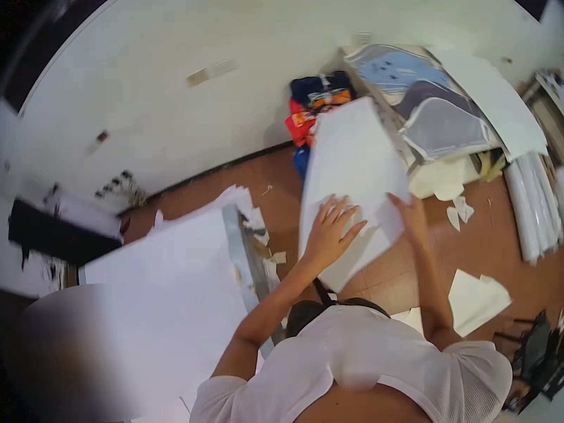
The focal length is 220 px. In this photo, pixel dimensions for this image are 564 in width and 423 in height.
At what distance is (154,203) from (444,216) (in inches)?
96.96

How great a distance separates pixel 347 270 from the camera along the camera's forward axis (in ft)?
1.456

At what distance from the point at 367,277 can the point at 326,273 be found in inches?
34.87

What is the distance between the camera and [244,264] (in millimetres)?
719

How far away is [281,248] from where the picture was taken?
1416 millimetres

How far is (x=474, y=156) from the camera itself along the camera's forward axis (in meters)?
0.962

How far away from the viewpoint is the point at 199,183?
70.14 inches

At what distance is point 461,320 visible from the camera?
0.992 m

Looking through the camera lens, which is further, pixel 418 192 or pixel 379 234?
pixel 418 192

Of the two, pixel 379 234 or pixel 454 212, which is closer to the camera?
pixel 379 234

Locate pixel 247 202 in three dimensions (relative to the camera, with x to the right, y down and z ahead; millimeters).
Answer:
(-248, -62, 1518)

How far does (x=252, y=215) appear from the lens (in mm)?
1523

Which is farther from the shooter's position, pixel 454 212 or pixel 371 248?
pixel 454 212

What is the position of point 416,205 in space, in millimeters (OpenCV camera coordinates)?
(258, -14, 360)

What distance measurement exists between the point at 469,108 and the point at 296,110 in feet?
3.000

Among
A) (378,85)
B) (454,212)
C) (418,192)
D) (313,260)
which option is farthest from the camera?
(454,212)

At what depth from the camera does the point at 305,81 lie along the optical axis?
101.6cm

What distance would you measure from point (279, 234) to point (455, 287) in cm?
131.5

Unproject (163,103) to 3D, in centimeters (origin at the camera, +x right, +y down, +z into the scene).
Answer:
(-80.9, -71.1, 114.5)

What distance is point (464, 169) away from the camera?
0.979m

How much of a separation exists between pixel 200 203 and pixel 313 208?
1497mm

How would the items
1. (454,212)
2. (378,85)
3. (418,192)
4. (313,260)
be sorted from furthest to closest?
(454,212)
(418,192)
(378,85)
(313,260)

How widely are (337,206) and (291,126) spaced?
877 mm
